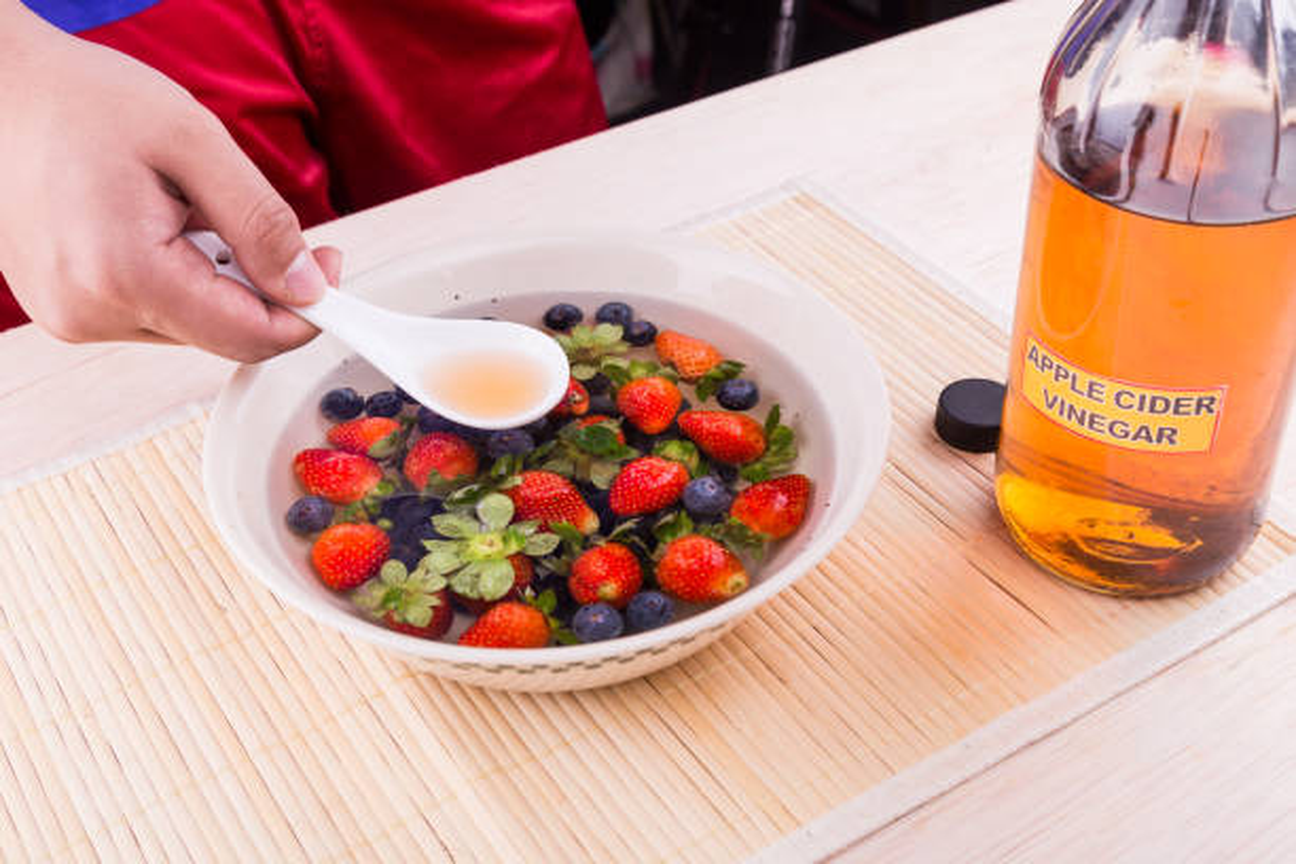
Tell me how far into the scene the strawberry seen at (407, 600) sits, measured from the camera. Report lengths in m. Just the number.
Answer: 0.591
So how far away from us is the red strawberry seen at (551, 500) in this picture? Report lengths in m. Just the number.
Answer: 0.619
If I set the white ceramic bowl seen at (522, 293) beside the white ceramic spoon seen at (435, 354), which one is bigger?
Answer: white ceramic bowl
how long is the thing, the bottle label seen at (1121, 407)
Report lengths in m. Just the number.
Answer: 0.062
